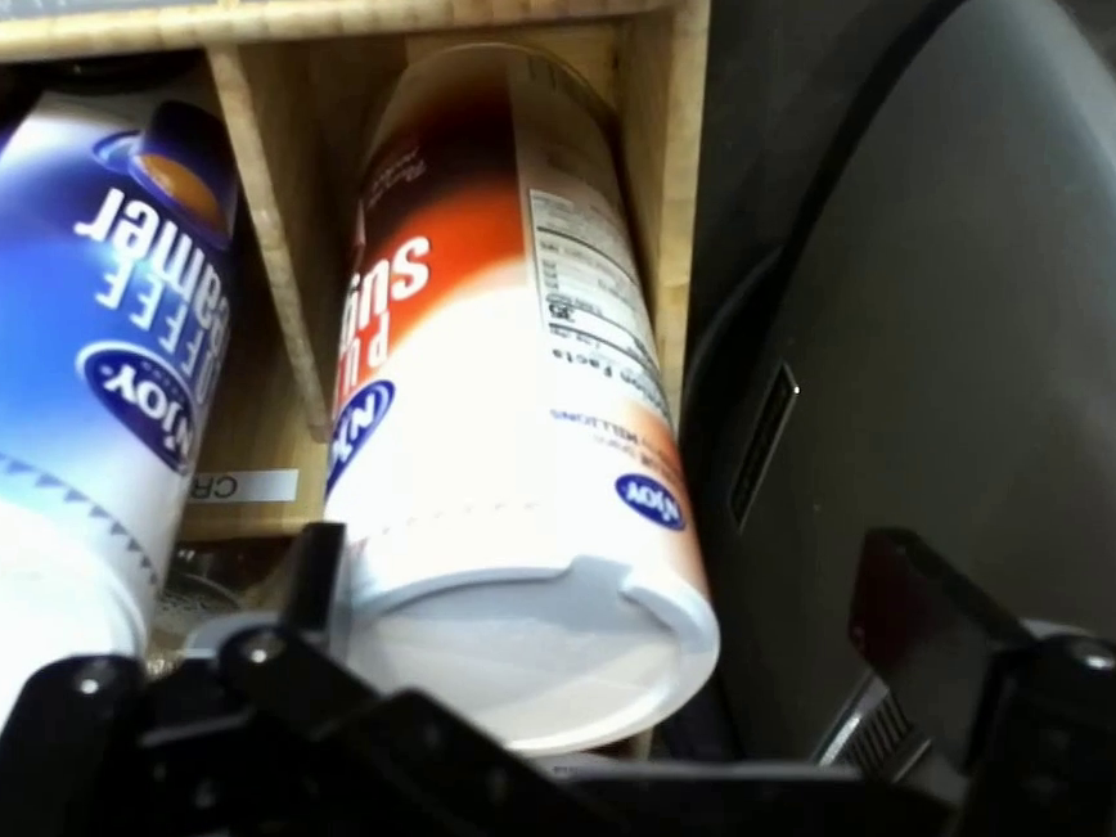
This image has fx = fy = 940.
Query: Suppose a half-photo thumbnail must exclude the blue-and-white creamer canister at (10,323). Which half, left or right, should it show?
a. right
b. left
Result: a
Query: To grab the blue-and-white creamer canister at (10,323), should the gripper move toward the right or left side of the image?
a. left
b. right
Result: a
